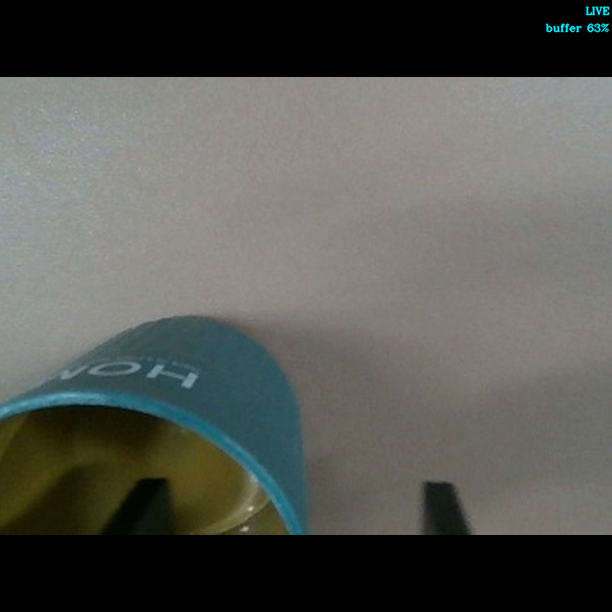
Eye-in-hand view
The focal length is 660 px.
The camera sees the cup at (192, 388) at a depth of 14 cm.
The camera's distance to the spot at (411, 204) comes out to 21 cm.
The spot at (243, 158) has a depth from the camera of 21 cm.
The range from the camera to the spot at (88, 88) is 20 cm.
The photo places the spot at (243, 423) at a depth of 14 cm.
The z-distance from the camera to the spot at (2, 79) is 20 cm.
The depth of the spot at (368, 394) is 22 cm.
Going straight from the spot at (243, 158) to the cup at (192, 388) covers 9 cm.
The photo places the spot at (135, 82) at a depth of 20 cm.
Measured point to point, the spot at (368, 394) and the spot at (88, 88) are 13 cm apart.
